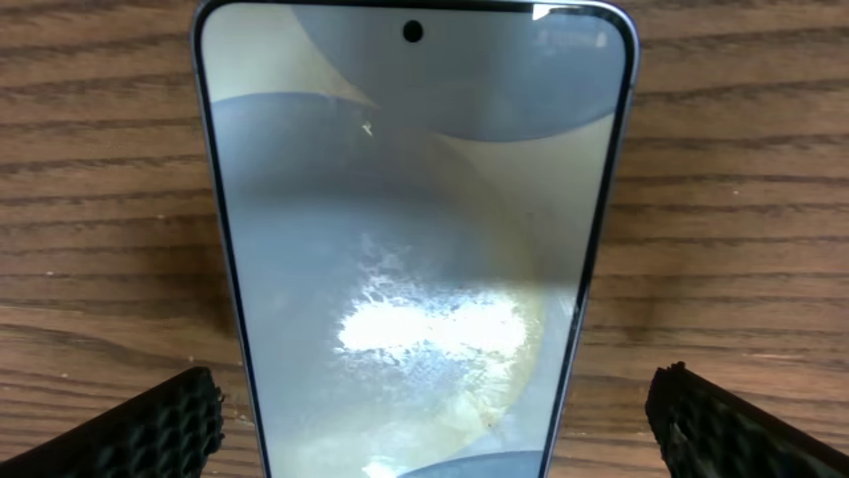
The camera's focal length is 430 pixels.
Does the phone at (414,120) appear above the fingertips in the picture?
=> yes
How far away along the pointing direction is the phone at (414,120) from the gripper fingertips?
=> 0.008 metres
